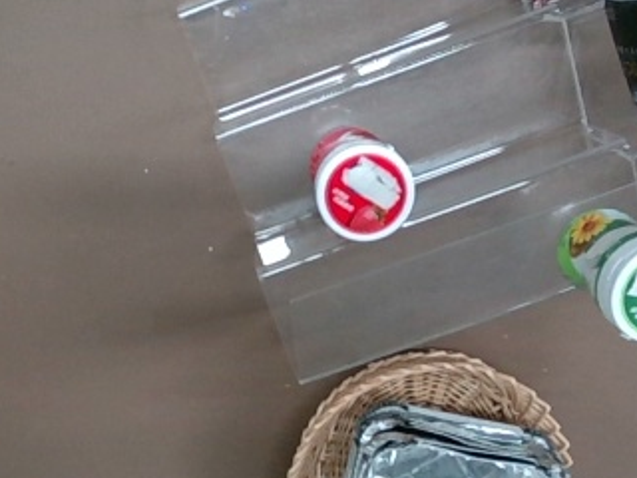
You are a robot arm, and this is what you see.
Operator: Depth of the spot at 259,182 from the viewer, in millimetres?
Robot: 585 mm
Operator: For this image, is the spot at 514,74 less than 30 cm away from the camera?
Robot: No
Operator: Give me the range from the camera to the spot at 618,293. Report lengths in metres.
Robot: 0.376 m
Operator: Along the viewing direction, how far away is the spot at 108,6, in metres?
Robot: 0.548 m
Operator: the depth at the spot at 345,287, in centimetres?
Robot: 54.3 cm
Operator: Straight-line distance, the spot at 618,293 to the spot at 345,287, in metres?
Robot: 0.208 m
